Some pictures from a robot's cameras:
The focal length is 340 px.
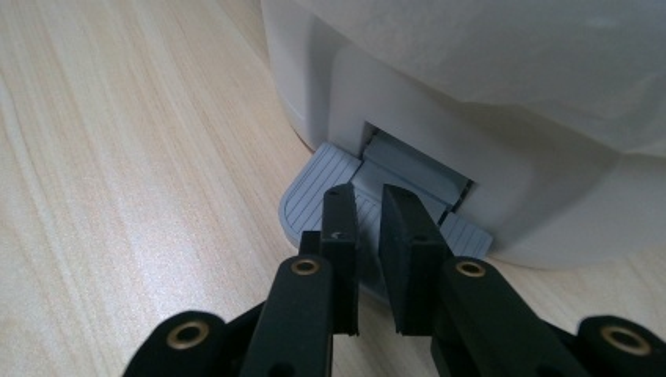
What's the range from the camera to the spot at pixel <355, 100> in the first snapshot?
The camera is 10.3cm from the spot at pixel <355, 100> in the first snapshot.
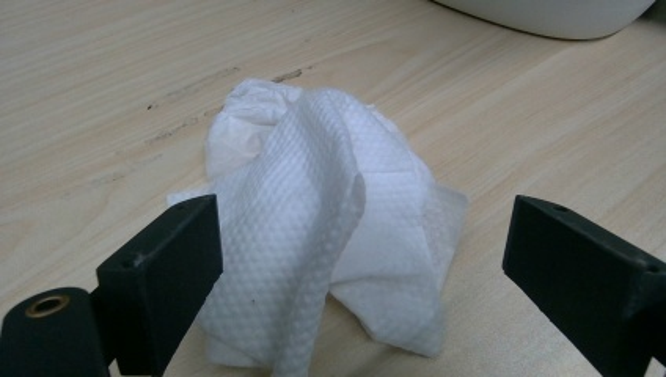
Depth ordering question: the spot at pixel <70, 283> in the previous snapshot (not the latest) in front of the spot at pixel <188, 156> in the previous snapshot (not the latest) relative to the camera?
Yes.
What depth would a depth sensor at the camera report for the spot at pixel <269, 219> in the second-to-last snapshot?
Somewhere near 12.7cm.
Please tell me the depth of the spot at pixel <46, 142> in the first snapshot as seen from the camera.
Roughly 13.5cm.
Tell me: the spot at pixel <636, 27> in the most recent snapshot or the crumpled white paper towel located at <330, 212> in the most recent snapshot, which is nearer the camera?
That's the crumpled white paper towel located at <330, 212> in the most recent snapshot.
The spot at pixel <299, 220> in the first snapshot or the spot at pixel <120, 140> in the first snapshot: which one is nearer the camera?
The spot at pixel <299, 220> in the first snapshot is closer.
